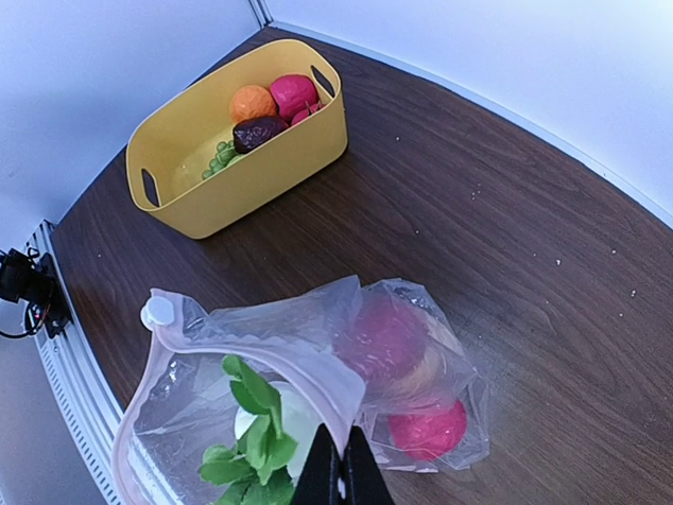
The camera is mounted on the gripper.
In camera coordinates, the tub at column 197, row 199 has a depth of 414 mm.
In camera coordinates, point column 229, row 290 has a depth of 463 mm.
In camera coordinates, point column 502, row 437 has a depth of 321 mm.
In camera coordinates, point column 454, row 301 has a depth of 393 mm.
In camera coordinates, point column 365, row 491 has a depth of 61 mm.
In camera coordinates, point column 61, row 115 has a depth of 552 mm.
